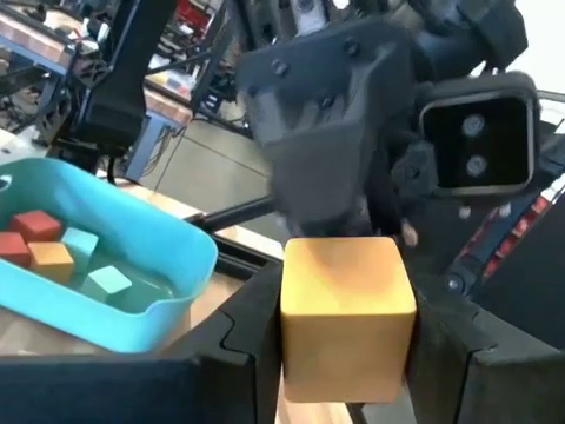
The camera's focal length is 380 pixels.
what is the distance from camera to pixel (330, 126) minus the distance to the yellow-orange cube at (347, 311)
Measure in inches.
1.0 inches
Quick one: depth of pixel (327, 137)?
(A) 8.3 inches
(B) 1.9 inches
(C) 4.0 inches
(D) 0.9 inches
C
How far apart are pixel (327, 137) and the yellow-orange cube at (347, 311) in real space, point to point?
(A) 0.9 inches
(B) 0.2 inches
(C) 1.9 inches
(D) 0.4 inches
C
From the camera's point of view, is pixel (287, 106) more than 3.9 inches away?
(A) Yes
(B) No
A
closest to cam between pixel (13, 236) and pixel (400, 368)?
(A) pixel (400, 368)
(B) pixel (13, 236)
A
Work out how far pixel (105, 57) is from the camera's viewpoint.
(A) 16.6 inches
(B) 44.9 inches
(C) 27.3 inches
A
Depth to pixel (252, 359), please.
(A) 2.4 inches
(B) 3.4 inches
A
